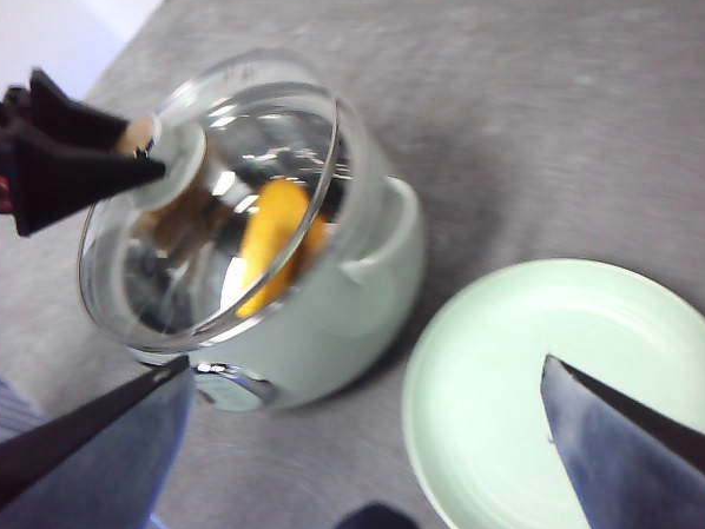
Find the distance between pixel (446, 113) and the camera. (Unit: meters) Just the number. -> 0.538
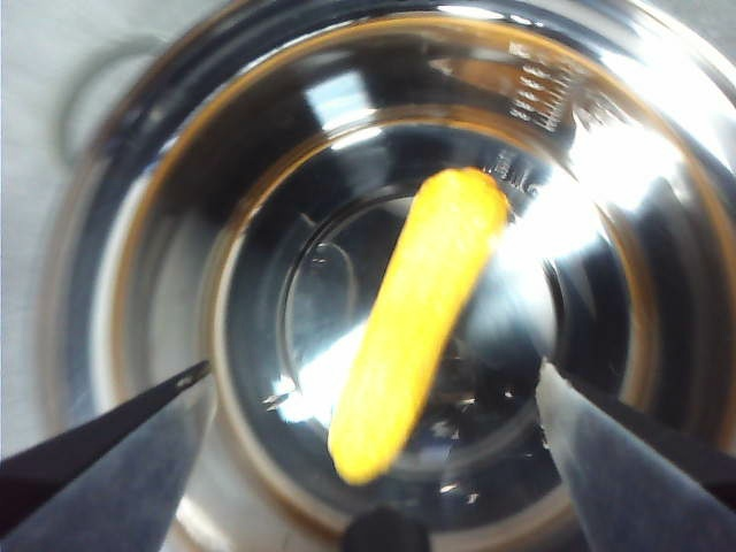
Find the distance between the steamer located at (137, 231) and the camera. (Unit: meters) Just the number. -> 0.186
